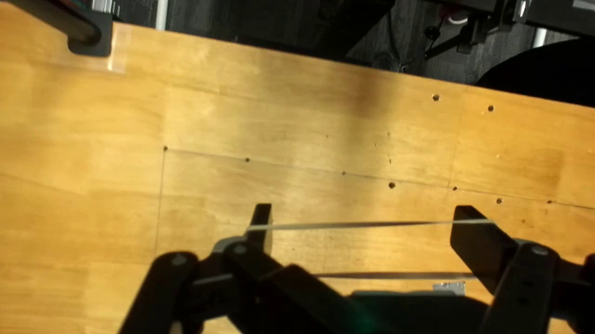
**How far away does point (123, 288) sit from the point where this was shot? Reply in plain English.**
About 44.5 cm.

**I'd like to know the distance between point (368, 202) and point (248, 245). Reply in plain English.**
Just about 35.9 cm.

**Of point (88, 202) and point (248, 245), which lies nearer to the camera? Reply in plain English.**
Pretty sure it's point (248, 245).

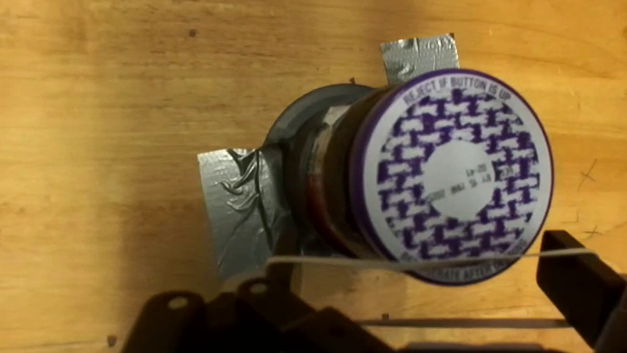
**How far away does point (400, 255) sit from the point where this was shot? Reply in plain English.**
About 13.3 cm.

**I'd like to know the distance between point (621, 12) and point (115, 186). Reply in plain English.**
Just about 33.9 cm.

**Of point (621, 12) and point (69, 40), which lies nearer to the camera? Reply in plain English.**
Pretty sure it's point (69, 40).

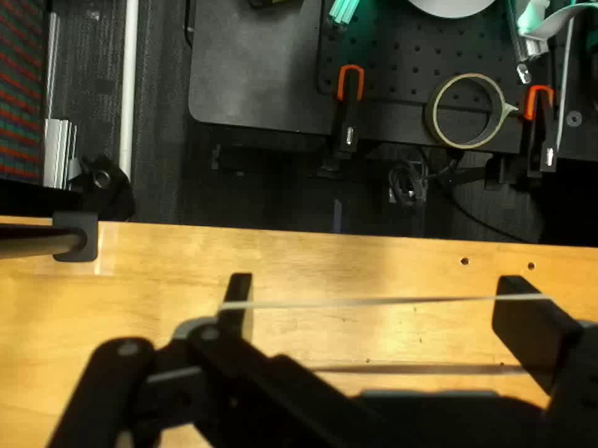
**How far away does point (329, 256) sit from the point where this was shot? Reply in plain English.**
About 52.7 cm.

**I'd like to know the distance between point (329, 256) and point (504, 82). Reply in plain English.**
Just about 29.6 cm.

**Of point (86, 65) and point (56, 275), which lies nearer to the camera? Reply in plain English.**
Pretty sure it's point (56, 275).

